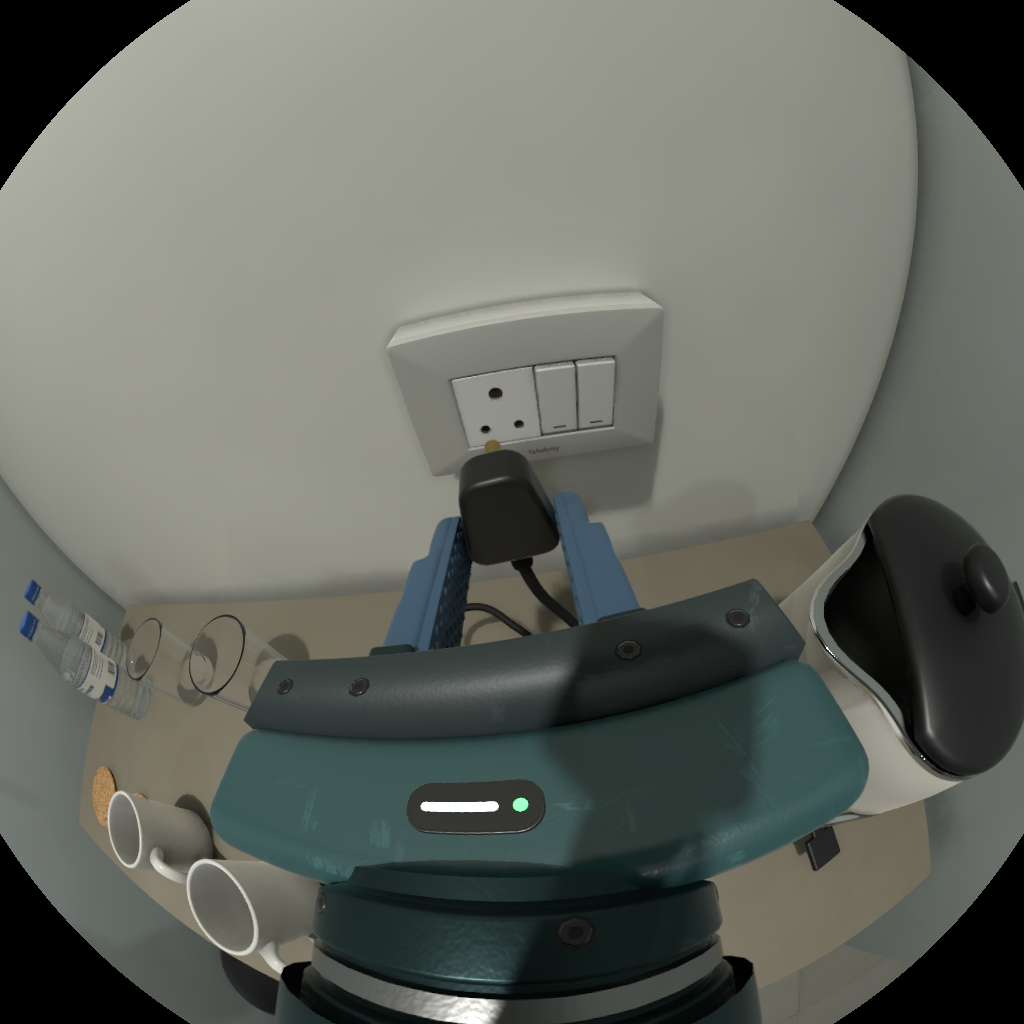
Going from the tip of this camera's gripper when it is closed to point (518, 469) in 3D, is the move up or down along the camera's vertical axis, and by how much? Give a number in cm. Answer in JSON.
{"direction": "up", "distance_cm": 2.0}

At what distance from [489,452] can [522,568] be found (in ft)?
0.18

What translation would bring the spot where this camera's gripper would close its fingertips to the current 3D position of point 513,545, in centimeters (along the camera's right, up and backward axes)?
(0.1, -0.8, 1.1)

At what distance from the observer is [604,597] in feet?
0.28

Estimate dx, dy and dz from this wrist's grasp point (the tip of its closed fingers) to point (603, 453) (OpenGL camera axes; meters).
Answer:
(0.072, 0.051, -0.123)

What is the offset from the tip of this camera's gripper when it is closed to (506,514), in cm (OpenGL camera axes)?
(-0.2, 0.5, 2.3)

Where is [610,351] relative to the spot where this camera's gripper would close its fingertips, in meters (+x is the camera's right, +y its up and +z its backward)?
(0.052, 0.090, -0.023)

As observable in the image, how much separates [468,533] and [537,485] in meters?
0.03

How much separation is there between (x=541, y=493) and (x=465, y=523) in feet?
0.10

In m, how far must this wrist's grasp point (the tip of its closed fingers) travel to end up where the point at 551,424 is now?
0.08

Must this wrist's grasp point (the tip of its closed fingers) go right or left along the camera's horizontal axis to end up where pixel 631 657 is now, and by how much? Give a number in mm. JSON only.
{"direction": "right", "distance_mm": 20}

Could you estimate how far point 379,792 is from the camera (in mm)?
40

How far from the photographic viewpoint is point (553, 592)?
33.7cm

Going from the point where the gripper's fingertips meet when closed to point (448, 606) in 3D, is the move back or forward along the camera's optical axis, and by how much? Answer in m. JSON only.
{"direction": "back", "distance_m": 0.046}

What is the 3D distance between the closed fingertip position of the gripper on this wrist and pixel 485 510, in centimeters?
2.7

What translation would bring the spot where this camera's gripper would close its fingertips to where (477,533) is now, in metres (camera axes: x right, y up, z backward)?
(-0.013, -0.002, 0.017)

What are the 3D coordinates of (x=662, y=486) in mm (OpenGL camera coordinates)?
(135, 23, -307)

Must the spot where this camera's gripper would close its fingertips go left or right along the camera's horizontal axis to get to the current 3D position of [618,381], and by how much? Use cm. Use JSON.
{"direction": "right", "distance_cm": 6.0}

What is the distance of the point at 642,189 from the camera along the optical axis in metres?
0.14

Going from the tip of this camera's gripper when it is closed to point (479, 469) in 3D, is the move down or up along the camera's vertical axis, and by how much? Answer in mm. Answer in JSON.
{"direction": "up", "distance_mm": 20}
